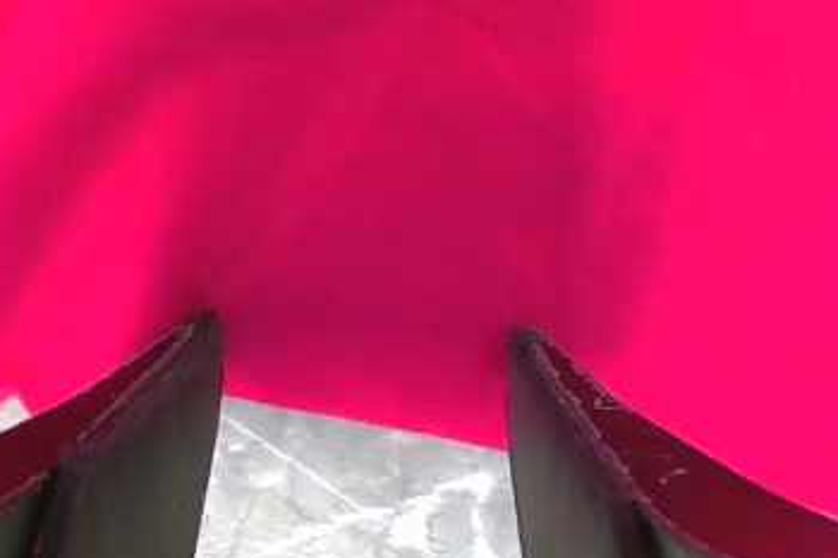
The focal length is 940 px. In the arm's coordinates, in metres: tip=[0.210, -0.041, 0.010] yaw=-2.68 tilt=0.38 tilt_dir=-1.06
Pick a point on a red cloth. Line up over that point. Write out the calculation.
Red cloth: at (681, 13)
Where the gripper would land: (362, 333)
Error right in the picture: about 0.044 m
Error up in the picture: about 0.053 m
Picture right, in the arm's axes = (cos(yaw), sin(yaw)) = (cos(-2.68), sin(-2.68)) = (-0.895, -0.445)
Picture up, in the arm's axes = (-sin(yaw), cos(yaw)) = (0.445, -0.895)
Move = error right * picture right + error up * picture up = 0.044 * (-0.895, -0.445) + 0.053 * (0.445, -0.895) = (-0.016, -0.067) m
New position = tip + move = (0.210, -0.041) + (-0.016, -0.067) = (0.194, -0.108) m
Length of the move = sqrt((-0.016)^2 + (-0.067)^2) = 0.069 m
Already lined up (within 0.02 m)? 0.069 >= 0.02, so no
